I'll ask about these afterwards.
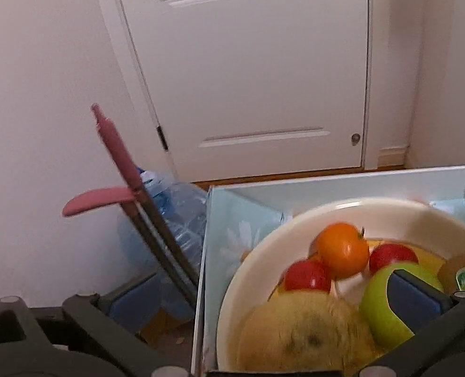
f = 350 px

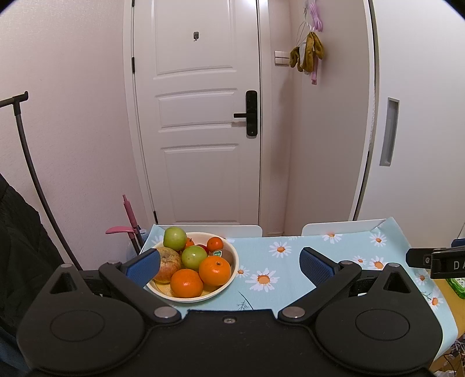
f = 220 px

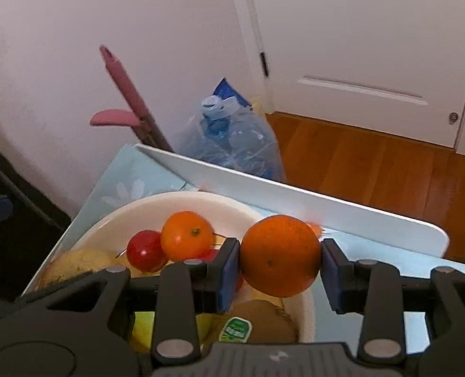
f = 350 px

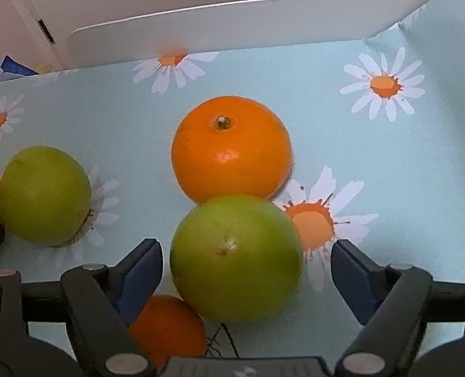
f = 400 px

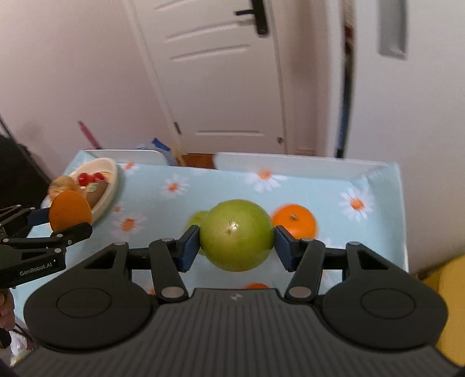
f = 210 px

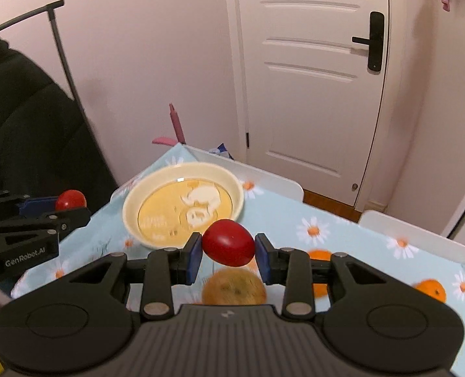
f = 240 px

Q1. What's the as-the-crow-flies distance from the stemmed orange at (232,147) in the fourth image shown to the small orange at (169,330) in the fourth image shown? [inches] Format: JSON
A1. {"result_in": 3.2}

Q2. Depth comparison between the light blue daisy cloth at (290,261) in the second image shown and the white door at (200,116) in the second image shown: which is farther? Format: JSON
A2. {"result": "white door"}

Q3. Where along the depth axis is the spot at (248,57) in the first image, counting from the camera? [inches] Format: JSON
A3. {"result_in": 42.8}

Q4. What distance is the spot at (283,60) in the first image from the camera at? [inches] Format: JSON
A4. {"result_in": 42.7}

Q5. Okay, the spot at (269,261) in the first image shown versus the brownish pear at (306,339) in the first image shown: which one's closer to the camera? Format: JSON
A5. {"result": "brownish pear at (306,339) in the first image shown"}

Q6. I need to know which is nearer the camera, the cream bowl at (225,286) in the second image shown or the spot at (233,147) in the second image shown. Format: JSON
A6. {"result": "cream bowl at (225,286) in the second image shown"}

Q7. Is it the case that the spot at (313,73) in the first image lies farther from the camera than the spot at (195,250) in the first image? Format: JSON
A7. {"result": true}

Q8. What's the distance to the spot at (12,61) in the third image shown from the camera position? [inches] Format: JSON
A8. {"result_in": 22.5}

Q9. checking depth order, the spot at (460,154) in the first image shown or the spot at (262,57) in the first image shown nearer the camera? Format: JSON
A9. {"result": "spot at (460,154) in the first image shown"}

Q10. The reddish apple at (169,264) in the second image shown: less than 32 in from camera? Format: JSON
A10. {"result": true}

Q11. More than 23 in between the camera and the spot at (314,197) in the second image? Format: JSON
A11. {"result": true}

